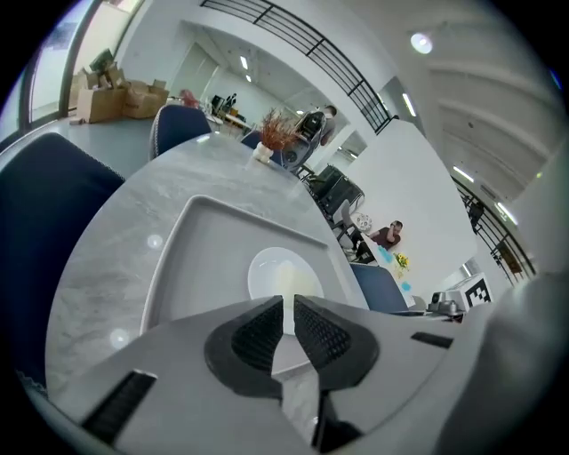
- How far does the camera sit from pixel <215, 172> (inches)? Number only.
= 13.5
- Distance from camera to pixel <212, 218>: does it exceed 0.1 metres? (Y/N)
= Y
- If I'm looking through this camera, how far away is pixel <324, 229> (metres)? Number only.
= 0.568
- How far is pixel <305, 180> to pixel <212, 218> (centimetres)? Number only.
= 312.6
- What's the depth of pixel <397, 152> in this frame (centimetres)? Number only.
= 250.5
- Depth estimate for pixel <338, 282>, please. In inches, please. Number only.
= 13.2
